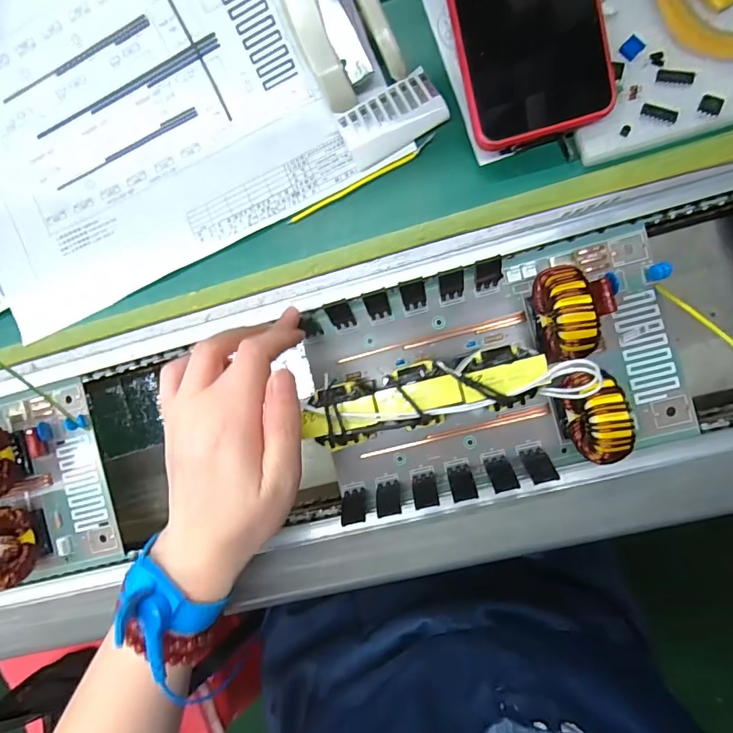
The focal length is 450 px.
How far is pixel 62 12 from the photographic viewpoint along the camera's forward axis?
274 millimetres

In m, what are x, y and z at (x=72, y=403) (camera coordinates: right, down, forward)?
(-0.212, 0.026, 0.324)

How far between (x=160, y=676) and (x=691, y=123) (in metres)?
0.40

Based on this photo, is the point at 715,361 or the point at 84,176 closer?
the point at 84,176

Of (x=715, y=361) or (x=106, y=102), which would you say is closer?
(x=106, y=102)

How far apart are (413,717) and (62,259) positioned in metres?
0.35

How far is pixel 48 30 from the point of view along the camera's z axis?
0.28 metres

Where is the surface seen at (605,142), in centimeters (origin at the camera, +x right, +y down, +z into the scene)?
(13.7, -12.8, 25.7)

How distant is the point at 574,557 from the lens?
404 millimetres

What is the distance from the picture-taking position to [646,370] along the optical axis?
0.28m

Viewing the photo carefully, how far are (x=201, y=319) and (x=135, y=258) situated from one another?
6.1 centimetres

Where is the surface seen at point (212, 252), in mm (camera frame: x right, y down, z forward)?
(-101, -75, 295)

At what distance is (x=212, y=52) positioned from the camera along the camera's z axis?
282 millimetres

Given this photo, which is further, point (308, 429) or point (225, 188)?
point (225, 188)

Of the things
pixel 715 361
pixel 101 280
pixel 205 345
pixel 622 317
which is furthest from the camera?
pixel 715 361

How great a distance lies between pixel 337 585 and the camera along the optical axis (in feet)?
0.94

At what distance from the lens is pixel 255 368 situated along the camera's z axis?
21.6 cm

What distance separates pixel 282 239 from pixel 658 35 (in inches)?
9.62

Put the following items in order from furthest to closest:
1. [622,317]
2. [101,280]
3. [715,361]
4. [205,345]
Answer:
1. [715,361]
2. [101,280]
3. [622,317]
4. [205,345]

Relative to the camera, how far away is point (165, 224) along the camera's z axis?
0.30 metres

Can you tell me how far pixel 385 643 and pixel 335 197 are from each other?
315 millimetres

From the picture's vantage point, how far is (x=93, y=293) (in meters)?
0.31

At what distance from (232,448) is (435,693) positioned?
16.5 cm
